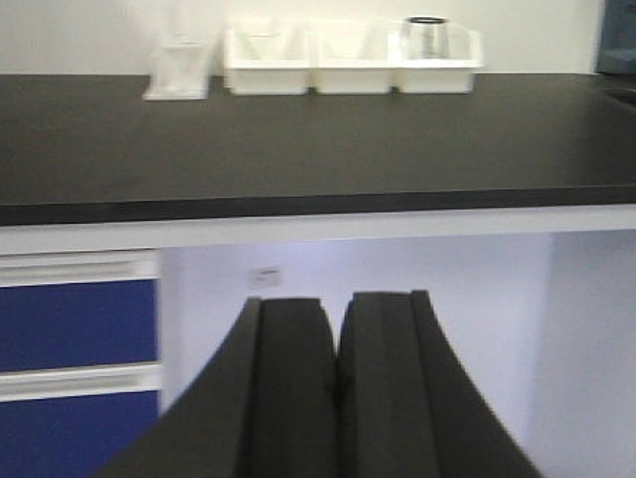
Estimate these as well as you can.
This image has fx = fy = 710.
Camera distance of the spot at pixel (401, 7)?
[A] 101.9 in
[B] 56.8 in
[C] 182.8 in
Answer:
[B] 56.8 in
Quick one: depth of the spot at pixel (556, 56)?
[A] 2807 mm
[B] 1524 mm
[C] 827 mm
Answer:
[B] 1524 mm
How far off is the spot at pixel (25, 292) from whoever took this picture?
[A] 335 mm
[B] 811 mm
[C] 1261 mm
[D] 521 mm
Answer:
[B] 811 mm
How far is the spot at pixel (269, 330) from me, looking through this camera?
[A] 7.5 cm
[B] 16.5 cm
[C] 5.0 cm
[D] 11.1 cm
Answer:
[D] 11.1 cm
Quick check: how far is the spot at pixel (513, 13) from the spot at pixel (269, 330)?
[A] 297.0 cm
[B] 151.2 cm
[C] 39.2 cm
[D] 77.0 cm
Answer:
[B] 151.2 cm
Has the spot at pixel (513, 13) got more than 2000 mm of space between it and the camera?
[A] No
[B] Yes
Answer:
[A] No
